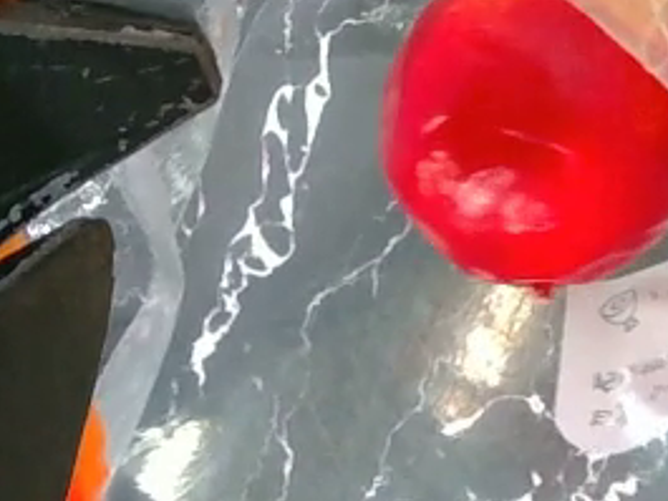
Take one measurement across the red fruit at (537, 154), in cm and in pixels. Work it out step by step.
Actual size: about 6.9 cm
Edge pixels: (411, 33), (638, 251)
Size in the image = sqrt((638 - 411)^2 + (251 - 33)^2) = 315 px
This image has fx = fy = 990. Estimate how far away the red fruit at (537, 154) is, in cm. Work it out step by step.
Distance = focal length * actual size / size in the image = 990 * 6.9 / 315 = 21.7 cm
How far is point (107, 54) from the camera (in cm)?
13.4
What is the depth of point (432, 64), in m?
0.212
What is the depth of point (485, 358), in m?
0.345
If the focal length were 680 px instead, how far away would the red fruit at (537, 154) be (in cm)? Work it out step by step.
Distance = focal length * actual size / size in the image = 680 * 6.9 / 315 = 14.9 cm
